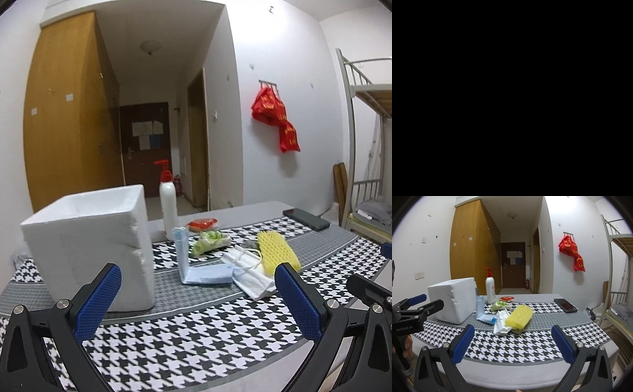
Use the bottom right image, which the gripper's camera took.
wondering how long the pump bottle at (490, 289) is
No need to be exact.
202 mm
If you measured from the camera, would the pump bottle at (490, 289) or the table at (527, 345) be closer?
the table
